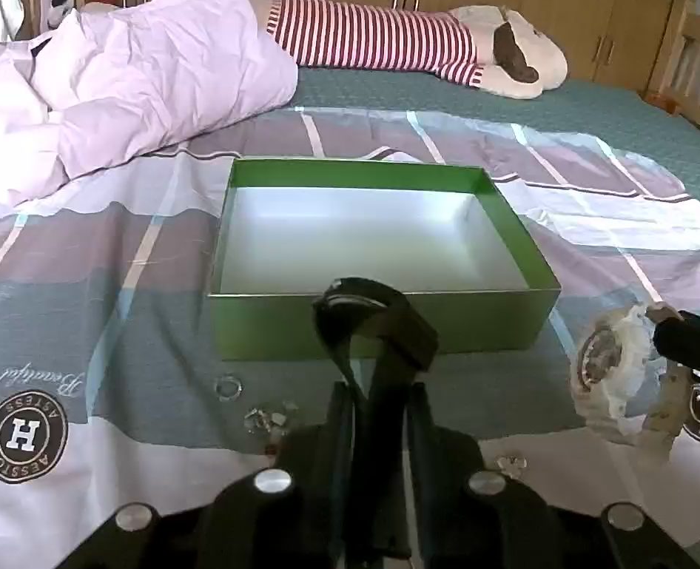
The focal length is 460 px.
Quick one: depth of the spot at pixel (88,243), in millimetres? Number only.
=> 425
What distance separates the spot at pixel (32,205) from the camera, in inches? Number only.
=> 18.4
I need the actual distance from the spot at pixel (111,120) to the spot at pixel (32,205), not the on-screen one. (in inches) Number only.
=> 5.9
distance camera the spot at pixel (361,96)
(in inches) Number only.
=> 33.2
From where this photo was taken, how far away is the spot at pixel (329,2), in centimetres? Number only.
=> 96.5
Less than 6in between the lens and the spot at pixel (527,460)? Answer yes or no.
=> no
